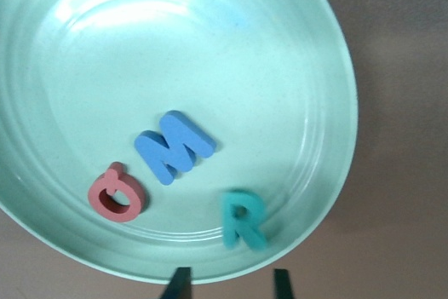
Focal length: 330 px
- Toward the mint green plate at 93,49, does the blue letter at 167,155 need to move up or down in the image?
- up
- is the robot hand on the right or left of the mint green plate at 93,49 in this shot?
- right
- Name the horizontal side of the blue letter at 167,155, as seen in the picture, where the gripper is.
- right
